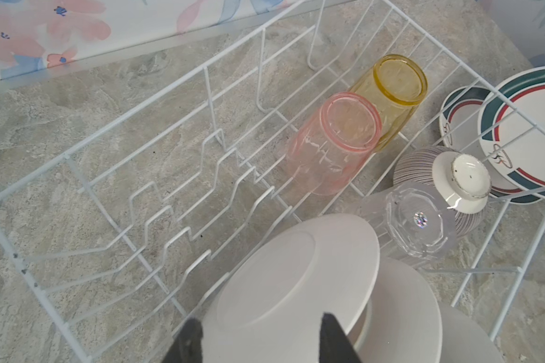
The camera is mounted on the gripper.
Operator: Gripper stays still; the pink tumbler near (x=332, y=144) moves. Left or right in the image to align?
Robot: left
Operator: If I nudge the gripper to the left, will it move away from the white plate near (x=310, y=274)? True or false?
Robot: true
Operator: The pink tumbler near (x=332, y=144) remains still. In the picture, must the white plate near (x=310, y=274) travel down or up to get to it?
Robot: up
